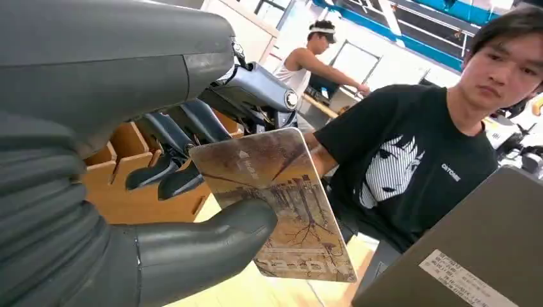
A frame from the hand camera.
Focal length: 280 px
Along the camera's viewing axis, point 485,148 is seventy-three centimetres out.
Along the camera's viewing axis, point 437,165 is seventy-three centimetres out.
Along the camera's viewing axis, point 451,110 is seventy-one centimetres out.
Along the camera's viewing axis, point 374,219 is seventy-eight centimetres out.
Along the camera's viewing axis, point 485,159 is seventy-three centimetres out.
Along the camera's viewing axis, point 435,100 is seventy-three centimetres out.
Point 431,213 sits seventy-five centimetres from the camera.
